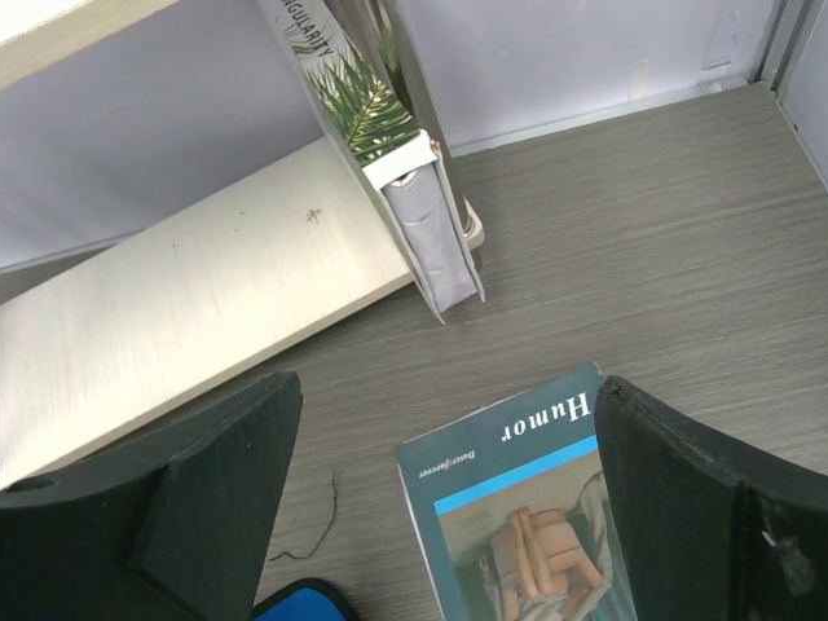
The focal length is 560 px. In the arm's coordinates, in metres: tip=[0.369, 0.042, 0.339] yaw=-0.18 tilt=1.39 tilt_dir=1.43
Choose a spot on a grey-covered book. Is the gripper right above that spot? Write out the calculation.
Grey-covered book: pixel (501, 472)
Going straight down, the gripper lands at: (535, 537)
Gap right in the image ≈ -0.022 m
Gap up in the image ≈ 0.047 m
Image right, in the arm's axes = (cos(yaw), sin(yaw)) = (cos(-0.18), sin(-0.18)) = (0.984, -0.179)
Image up, in the arm's axes = (-sin(yaw), cos(yaw)) = (0.179, 0.984)
Move = gap right × image right + gap up × image up = -0.022 × (0.984, -0.179) + 0.047 × (0.179, 0.984) = (-0.013, 0.050) m
Goal = tip + move = (0.369, 0.042) + (-0.013, 0.050) = (0.356, 0.092) m
Distance to move = √((-0.013)² + 0.050²) = 0.052 m
Lined up (within 0.02 m)? 0.052 ≥ 0.02, so no
